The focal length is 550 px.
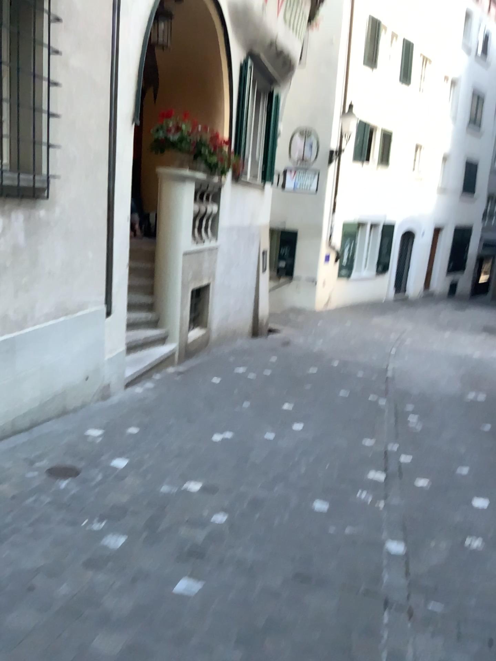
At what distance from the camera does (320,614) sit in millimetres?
2092

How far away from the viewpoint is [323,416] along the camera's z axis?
4969 mm

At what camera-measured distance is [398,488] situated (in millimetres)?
3500

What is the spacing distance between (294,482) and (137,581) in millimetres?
1429

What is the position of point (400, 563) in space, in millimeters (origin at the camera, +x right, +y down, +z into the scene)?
(710, 1110, 2557)

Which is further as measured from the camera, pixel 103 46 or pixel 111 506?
pixel 103 46

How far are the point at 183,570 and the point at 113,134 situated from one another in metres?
3.37

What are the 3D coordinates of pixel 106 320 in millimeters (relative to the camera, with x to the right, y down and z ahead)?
(-1180, -26, 4617)

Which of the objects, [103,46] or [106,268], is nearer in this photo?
[103,46]

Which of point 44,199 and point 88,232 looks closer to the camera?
point 44,199

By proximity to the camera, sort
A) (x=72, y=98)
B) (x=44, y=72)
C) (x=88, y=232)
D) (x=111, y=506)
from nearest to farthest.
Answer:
1. (x=111, y=506)
2. (x=44, y=72)
3. (x=72, y=98)
4. (x=88, y=232)

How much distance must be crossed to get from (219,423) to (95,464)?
133 cm

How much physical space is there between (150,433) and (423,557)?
6.64 ft

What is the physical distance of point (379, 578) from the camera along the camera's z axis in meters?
2.40

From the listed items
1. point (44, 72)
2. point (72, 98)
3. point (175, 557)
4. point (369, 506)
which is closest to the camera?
point (175, 557)

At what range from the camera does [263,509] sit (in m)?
2.95

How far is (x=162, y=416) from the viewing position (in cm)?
439

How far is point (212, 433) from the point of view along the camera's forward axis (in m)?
4.10

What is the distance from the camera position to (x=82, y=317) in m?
4.23

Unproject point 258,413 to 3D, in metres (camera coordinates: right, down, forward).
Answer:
(0.10, 0.78, 4.82)

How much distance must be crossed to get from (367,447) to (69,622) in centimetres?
284

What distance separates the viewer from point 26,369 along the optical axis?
3557mm

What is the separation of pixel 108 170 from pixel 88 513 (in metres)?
2.75
